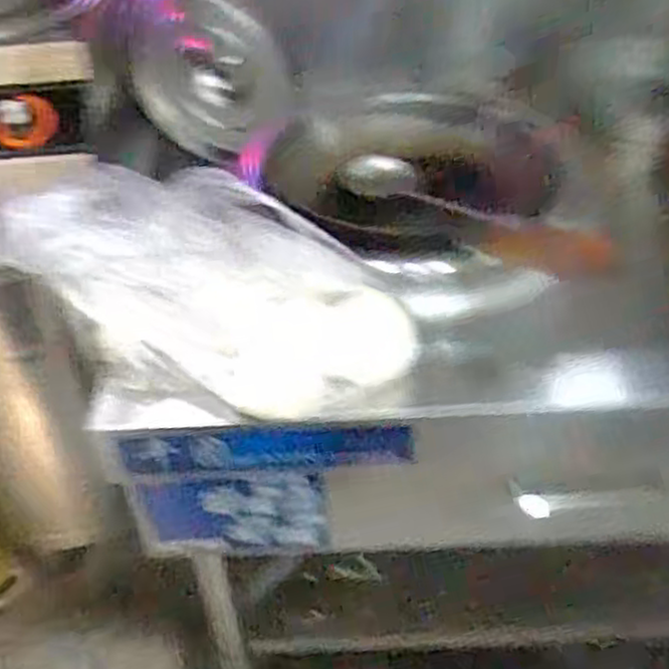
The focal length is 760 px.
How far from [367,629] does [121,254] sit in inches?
32.08

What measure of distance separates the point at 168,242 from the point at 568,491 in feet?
1.631

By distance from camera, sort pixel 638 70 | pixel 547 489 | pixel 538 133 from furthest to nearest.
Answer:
pixel 638 70 > pixel 538 133 > pixel 547 489

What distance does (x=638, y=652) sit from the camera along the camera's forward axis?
1174 mm

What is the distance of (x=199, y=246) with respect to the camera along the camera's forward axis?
2.177ft

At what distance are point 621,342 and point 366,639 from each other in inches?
26.99

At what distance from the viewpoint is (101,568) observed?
133.3cm

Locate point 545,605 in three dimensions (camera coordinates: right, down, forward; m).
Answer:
(0.328, 0.420, 1.189)

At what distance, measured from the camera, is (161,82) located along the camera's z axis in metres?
1.120

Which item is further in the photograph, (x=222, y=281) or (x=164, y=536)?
(x=164, y=536)

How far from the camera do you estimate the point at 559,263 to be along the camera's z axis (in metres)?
0.832

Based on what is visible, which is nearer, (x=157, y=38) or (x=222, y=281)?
(x=222, y=281)

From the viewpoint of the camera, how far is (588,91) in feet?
3.993

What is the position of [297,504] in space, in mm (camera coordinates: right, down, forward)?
(-40, 186, 831)

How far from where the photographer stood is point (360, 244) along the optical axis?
0.838 meters

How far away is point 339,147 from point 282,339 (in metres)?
0.507

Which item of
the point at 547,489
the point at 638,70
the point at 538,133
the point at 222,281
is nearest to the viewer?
the point at 222,281

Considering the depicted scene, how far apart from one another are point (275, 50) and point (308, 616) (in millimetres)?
880

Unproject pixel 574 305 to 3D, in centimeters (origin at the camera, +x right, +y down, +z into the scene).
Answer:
(25.6, -3.1, 82.2)

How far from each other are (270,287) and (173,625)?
2.821 ft

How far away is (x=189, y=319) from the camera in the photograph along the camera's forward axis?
0.683m

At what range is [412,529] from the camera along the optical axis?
0.864 m

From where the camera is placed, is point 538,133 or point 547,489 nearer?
point 547,489
